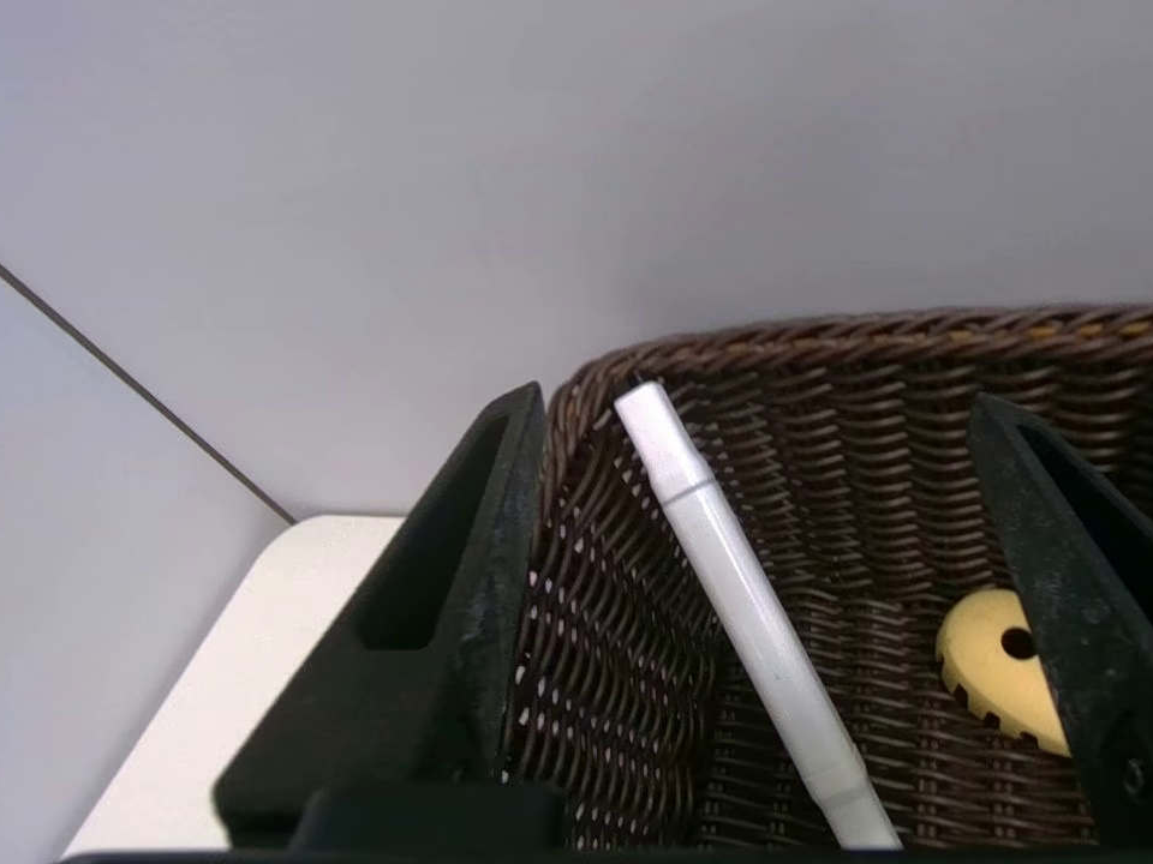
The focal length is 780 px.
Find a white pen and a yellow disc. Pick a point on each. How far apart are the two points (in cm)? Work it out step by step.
White pen: at (745, 600), depth: about 20.2 cm
Yellow disc: at (991, 666), depth: about 21.7 cm
Difference in the image plane: about 7.4 cm
Depth difference = 21.7 - 20.2 = 1.5 cm
Distance = sqrt(difference in the image plane^2 + depth difference^2) = sqrt(7.4^2 + 1.5^2) = 7.6 cm
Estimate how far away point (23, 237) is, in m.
0.274
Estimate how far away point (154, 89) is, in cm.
21.0
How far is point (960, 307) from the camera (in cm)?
20.6
